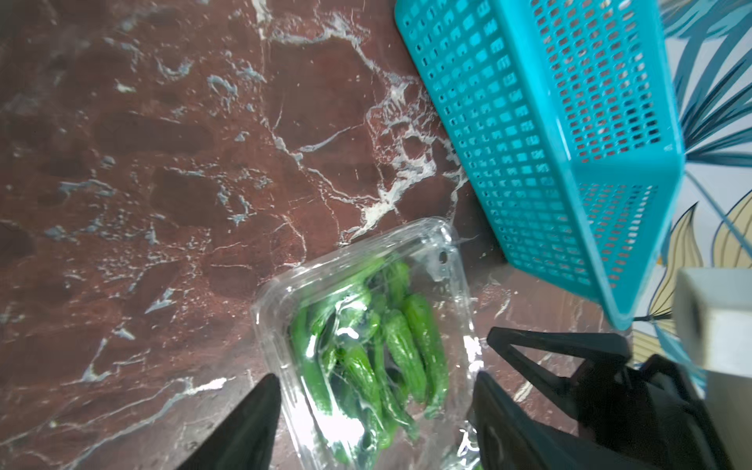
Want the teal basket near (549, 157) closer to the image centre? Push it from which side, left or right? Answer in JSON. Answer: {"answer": "right"}
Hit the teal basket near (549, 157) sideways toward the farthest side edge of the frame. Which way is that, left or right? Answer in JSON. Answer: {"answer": "left"}
